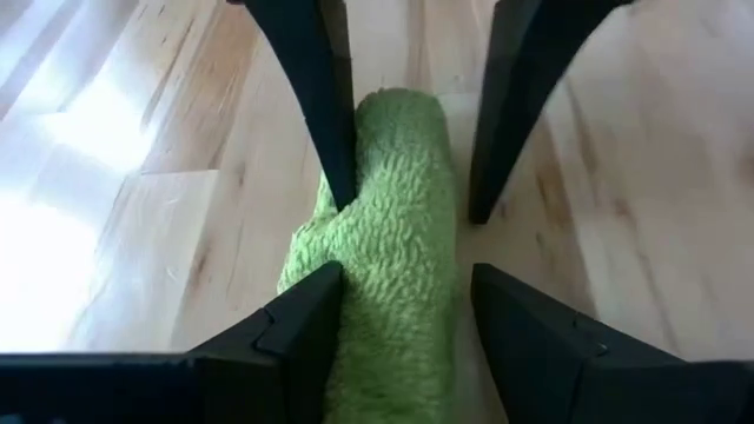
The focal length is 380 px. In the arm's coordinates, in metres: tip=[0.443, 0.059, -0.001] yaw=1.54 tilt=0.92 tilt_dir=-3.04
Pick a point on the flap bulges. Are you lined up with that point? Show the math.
Flap bulges: at (384, 278)
Going straight down, the gripper lands at: (415, 281)
Error right in the picture: about -0.007 m
Error up in the picture: about -0.004 m
Picture right, in the arm's axes = (cos(yaw), sin(yaw)) = (cos(1.54), sin(1.54)) = (0.031, 1.000)
Picture up, in the arm's axes = (-sin(yaw), cos(yaw)) = (-1.000, 0.031)
Move = error right * picture right + error up * picture up = -0.007 * (0.031, 1.000) + (-0.004) * (-1.000, 0.031) = (0.004, -0.007) m
New position = tip + move = (0.443, 0.059) + (0.004, -0.007) = (0.447, 0.052) m
Distance to move = sqrt(0.004^2 + (-0.007)^2) = 0.008 m
Lined up (within 0.02 m)? 0.008 < 0.02, so yes
